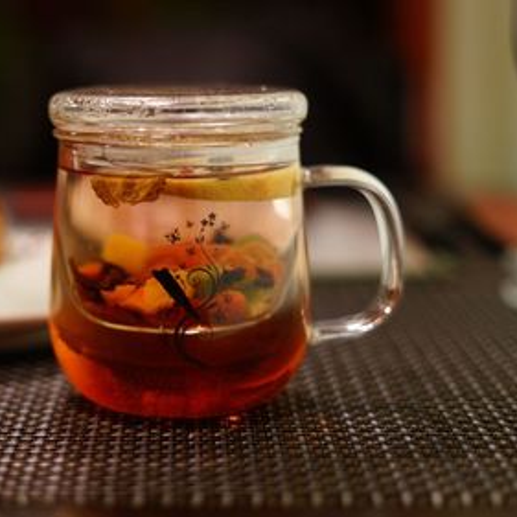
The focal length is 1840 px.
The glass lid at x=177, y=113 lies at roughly 65.5 centimeters from the camera.
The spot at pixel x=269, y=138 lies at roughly 67.0 centimeters from the camera.
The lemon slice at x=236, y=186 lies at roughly 66.1 centimeters from the camera.
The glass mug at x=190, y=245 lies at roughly 65.7 centimeters from the camera.
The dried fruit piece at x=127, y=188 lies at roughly 66.0 centimeters from the camera.
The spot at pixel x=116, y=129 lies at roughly 66.4 centimeters from the camera.
